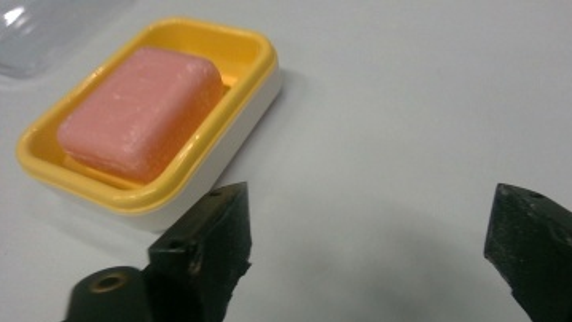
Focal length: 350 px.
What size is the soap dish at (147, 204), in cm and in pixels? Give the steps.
True size ≈ 13.3 cm
Edges: (73, 198), (259, 33)
Apparent size = √((259 − 73)² + (198 − 33)²) = 249 px
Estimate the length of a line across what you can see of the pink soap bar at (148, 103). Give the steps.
True size ≈ 7.8 cm
Edges: (94, 168), (190, 55)
Apparent size = √((190 − 94)² + (168 − 55)²) = 148 px
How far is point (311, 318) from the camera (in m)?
0.154
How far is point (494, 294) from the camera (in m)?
0.156
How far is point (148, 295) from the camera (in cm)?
6.5
